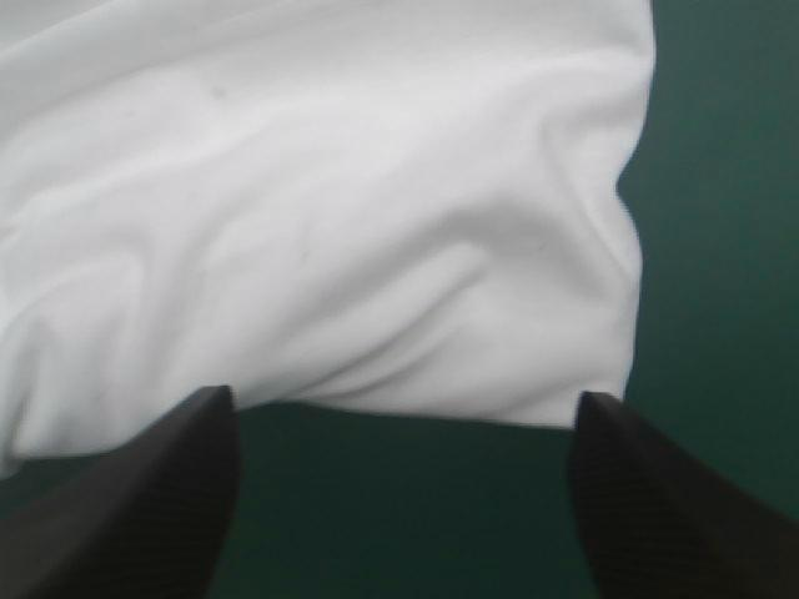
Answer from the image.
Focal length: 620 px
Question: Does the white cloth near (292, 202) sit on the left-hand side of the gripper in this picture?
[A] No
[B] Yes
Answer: B

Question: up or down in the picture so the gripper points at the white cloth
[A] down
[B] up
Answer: B

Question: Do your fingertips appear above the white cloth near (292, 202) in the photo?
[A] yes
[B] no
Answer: B

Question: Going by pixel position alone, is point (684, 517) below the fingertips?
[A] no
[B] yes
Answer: B

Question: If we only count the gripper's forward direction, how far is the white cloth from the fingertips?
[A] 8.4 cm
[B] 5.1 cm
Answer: A

